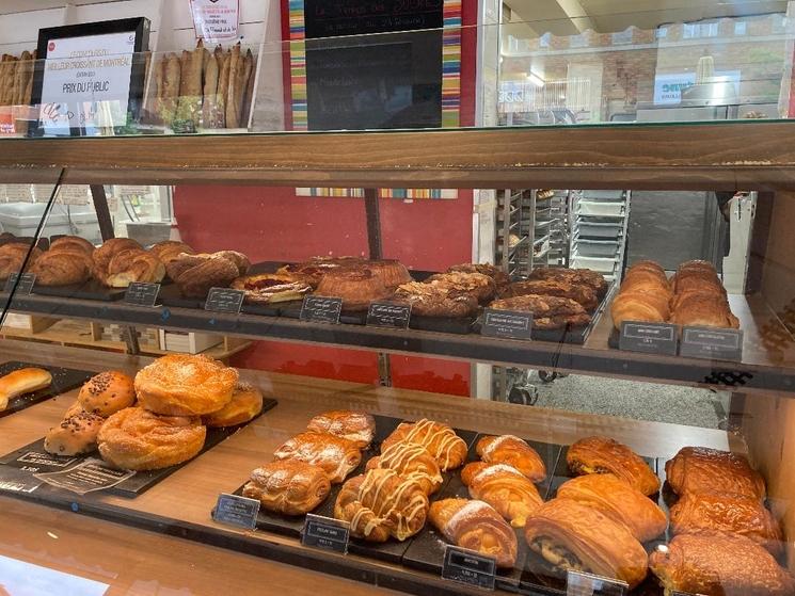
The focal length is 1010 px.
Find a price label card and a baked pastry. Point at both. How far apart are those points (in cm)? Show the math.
Price label card: at (712, 343), depth: about 119.3 cm
Baked pastry: at (585, 542), depth: about 118.1 cm
Difference across the image: about 27.8 cm
Depth difference = 119.3 - 118.1 = 1.2 cm
Straight-line distance = sqrt(difference across the image^2 + depth difference^2) = sqrt(27.8^2 + 1.2^2) = 27.8 cm
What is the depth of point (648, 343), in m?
1.216
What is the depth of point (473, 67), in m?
1.068
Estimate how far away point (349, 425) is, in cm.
155.3
